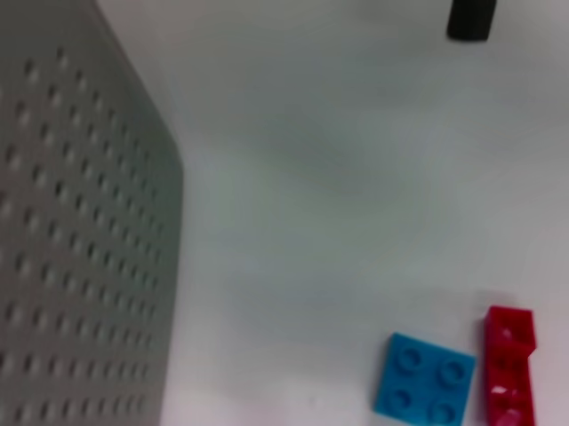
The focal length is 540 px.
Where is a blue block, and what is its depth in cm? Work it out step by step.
Location: (425, 381)
Edges: (383, 373), (467, 394)
Size in pixels = sqrt((467 - 383)^2 + (394 - 373)^2) = 87 px
Physical size ≈ 3.1 cm
Depth = focal length * physical size / size in pixels = 540 * 3.1 / 87 = 19.2 cm
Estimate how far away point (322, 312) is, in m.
0.23
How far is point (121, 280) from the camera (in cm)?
16.7
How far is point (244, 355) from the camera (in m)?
0.22
